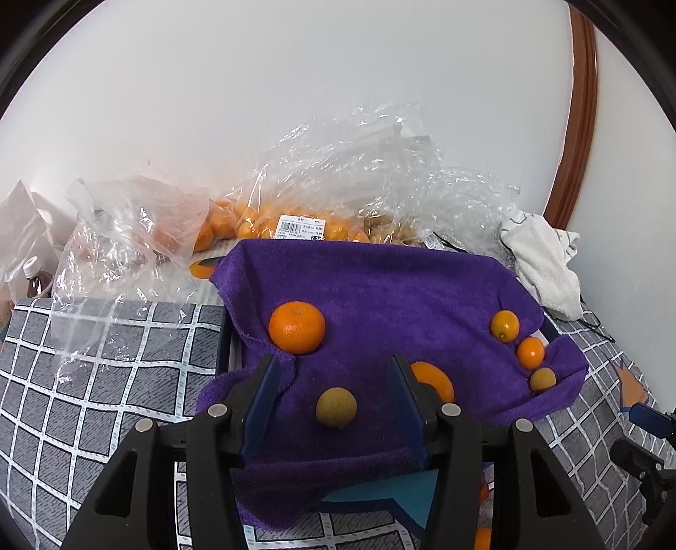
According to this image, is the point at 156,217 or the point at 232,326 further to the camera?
the point at 156,217

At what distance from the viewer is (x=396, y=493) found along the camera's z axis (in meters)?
0.117

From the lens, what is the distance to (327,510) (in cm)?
10.5

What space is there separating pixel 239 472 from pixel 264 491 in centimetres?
1.4

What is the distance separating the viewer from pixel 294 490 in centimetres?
9.7

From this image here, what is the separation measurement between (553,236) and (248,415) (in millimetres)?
464

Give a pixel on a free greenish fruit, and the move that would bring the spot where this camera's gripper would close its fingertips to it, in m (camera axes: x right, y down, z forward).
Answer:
[336, 407], offset (0.002, 0.030, 0.007)

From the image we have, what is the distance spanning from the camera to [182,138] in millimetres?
281

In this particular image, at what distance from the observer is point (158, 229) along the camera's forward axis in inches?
8.09

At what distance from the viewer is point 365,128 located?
0.308 meters

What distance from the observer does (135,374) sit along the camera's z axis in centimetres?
13.9

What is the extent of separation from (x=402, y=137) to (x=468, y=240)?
198mm

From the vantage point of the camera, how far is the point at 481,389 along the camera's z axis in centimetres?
18.0

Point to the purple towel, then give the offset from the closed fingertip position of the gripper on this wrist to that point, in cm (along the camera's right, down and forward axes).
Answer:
(380,288), offset (4.8, -4.1, 13.8)

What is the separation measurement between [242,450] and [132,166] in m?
0.435

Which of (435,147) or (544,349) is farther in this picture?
(435,147)

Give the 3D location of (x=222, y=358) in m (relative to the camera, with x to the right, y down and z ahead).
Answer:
(-0.065, 0.038, 0.139)

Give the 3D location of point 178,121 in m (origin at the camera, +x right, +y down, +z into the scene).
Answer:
(-0.225, -0.250, 0.263)

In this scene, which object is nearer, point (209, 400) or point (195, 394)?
point (209, 400)
